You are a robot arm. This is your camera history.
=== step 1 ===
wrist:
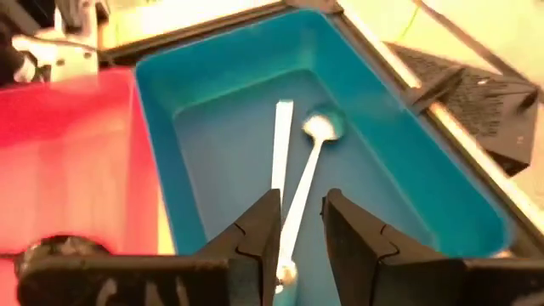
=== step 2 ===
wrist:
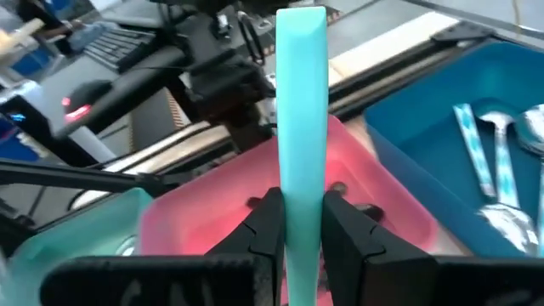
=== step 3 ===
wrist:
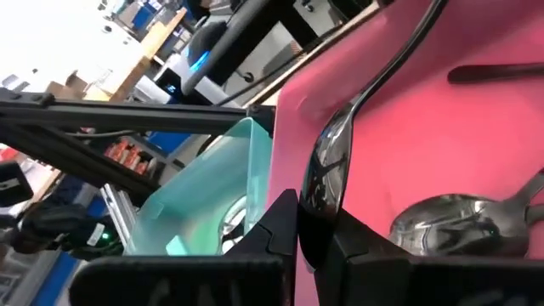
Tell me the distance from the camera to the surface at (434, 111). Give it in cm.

18.9cm

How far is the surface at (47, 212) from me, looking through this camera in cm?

43.6cm

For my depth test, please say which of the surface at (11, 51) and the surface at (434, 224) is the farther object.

the surface at (11, 51)

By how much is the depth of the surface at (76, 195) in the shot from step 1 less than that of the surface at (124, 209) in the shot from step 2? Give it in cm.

11.7cm

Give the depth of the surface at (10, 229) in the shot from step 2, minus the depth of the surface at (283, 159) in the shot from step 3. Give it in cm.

17.6cm

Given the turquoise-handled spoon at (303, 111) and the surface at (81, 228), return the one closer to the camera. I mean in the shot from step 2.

the turquoise-handled spoon at (303, 111)

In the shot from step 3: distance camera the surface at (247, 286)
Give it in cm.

3.5cm

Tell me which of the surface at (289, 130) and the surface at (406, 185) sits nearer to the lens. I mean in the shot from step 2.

the surface at (289, 130)

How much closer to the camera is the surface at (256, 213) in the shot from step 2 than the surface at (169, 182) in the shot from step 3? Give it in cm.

22.7cm

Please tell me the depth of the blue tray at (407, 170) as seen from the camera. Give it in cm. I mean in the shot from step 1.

22.1cm

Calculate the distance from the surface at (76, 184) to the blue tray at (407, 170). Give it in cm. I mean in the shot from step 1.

29.9cm

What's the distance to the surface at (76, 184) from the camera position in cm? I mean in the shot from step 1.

26.1cm

